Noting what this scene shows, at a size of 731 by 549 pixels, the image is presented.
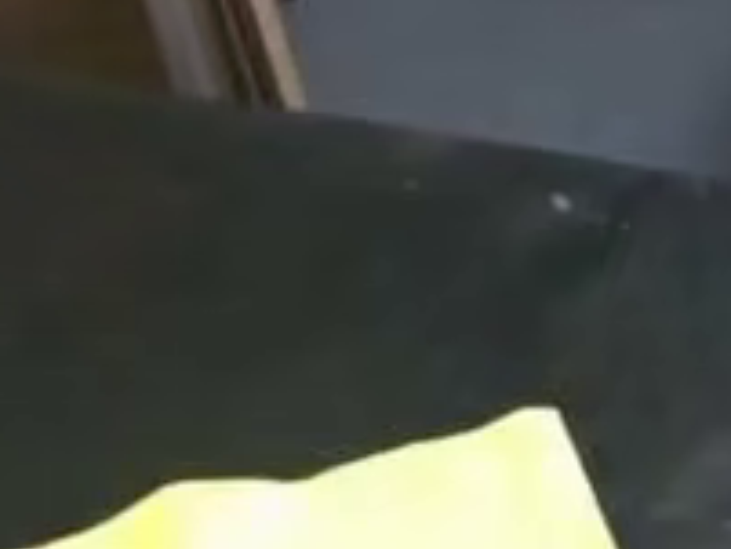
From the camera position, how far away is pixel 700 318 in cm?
30.8

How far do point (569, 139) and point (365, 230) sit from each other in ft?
5.50

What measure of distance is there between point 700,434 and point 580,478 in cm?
3.3

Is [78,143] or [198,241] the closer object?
[198,241]

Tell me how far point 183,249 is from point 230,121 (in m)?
0.07

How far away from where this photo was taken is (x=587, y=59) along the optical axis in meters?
2.22

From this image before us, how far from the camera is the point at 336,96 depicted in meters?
2.28

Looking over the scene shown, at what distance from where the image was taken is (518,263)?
344 millimetres

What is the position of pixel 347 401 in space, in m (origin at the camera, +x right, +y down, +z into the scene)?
(-0.004, 0.033, 0.311)

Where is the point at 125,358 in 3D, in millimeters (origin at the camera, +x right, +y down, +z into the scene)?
(-63, 24, 345)

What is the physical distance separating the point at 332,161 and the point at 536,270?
0.10 m

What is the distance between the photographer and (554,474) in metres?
0.27

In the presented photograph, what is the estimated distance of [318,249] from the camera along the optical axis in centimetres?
37.0

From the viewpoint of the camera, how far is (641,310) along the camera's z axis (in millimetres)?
316

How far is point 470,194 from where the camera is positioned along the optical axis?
14.83 inches

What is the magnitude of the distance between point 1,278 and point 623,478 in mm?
209

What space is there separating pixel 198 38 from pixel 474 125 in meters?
0.93

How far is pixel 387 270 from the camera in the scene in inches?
13.89

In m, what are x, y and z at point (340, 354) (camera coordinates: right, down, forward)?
(-0.006, 0.022, 0.328)
